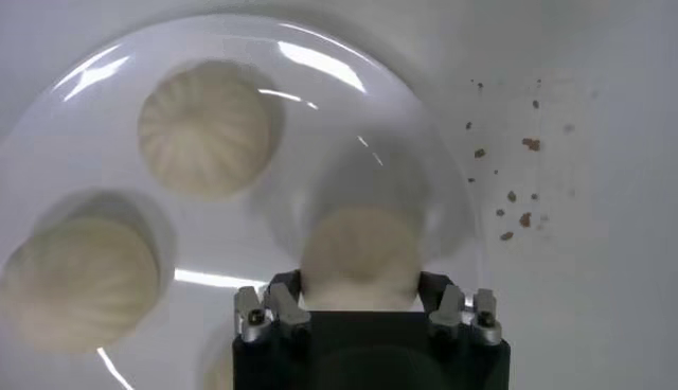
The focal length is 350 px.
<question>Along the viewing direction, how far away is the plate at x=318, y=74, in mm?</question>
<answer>231 mm</answer>
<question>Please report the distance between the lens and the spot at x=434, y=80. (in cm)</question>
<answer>25.5 cm</answer>
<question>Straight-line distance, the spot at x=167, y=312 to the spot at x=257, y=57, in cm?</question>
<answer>18.4 cm</answer>
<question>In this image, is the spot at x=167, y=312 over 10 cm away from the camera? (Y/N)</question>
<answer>Y</answer>
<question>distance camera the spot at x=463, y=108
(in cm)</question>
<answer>25.6 cm</answer>
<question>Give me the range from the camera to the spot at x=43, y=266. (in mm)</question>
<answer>191 mm</answer>
